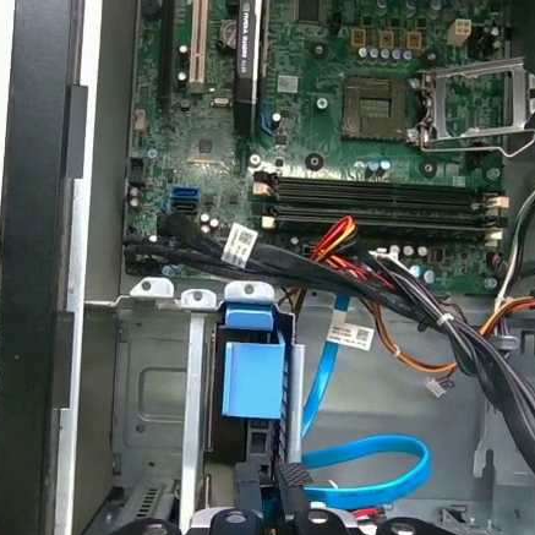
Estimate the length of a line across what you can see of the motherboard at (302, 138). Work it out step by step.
Physical size ≈ 22.8 cm
Opposite edges: (132, 130), (492, 147)
Size in the image = √((492 - 132)² + (147 - 130)²) = 360 px
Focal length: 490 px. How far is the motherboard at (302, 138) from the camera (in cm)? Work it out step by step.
Depth = focal length × physical size / size in the image = 490 × 22.8 / 360 = 31.0 cm
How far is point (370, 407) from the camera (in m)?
0.328
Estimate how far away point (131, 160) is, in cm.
30.6
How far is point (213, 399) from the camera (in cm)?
17.6
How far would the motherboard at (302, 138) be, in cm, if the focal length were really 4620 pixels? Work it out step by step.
Depth = focal length × physical size / size in the image = 4620 × 22.8 / 360 = 292.6 cm
